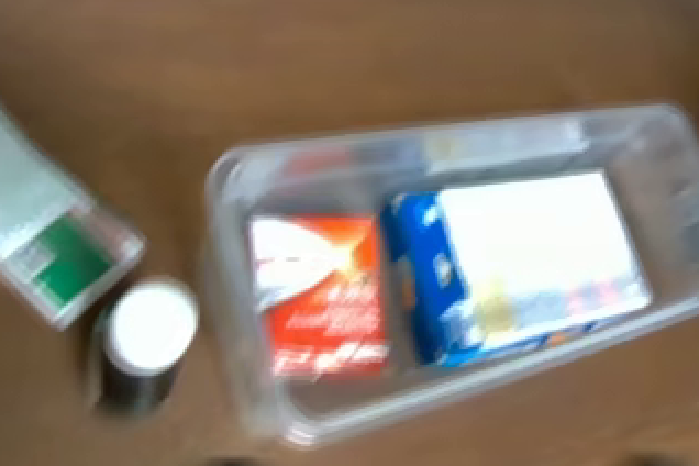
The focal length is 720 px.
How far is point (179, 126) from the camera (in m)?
0.415
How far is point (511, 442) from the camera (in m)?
0.441
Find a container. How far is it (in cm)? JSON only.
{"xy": [335, 176], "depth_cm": 37.9}
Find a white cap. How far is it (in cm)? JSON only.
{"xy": [154, 313], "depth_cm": 26.3}
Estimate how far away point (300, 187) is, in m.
0.380
